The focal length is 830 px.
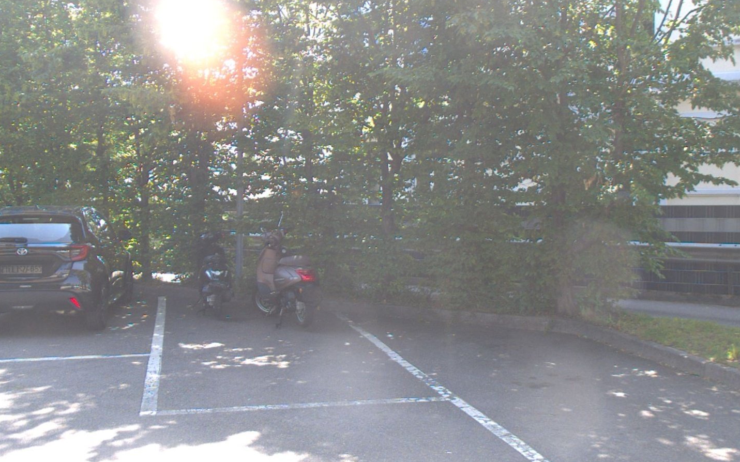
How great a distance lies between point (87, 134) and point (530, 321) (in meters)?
9.10

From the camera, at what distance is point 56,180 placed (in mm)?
14895

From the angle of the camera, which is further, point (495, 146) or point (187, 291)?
point (187, 291)

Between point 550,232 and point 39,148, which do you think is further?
point 39,148

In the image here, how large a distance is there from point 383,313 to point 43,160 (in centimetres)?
727

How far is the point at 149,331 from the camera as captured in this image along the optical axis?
10.1 meters

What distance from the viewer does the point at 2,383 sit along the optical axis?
7.31m

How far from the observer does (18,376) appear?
7565 millimetres

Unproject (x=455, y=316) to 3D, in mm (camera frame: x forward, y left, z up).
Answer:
(10841, -1110, -1056)

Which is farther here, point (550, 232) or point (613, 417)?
point (550, 232)

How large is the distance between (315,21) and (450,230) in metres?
3.42

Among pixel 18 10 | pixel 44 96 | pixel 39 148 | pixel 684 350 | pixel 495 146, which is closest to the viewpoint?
pixel 684 350

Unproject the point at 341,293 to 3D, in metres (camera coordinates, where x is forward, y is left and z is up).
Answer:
(12.28, 0.42, -0.88)

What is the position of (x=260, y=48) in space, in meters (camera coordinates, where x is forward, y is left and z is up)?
(11.18, 1.48, 2.34)

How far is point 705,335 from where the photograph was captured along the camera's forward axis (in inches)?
333

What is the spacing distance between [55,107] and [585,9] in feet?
29.6

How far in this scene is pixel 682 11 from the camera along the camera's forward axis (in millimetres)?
9391

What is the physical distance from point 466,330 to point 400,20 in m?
3.71

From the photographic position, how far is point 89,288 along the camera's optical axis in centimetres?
985

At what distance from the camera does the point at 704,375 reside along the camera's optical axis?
7.51m

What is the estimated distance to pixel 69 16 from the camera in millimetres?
13918

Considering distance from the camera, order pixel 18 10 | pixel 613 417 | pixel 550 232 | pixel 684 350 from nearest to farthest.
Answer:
pixel 613 417, pixel 684 350, pixel 550 232, pixel 18 10

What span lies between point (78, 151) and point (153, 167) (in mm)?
1737
